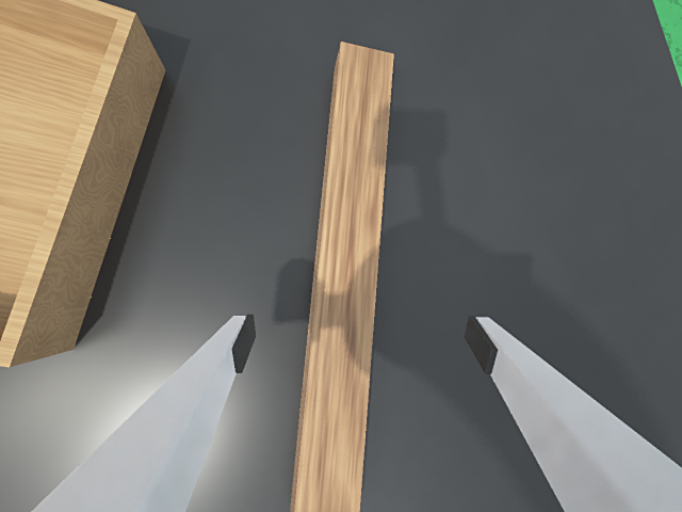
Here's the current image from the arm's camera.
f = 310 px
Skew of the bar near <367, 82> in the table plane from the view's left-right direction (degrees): 85 degrees
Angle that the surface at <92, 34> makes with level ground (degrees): 90 degrees
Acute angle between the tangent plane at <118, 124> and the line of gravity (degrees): 0 degrees
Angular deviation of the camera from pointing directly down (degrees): 12 degrees
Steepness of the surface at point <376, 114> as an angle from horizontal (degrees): 0 degrees
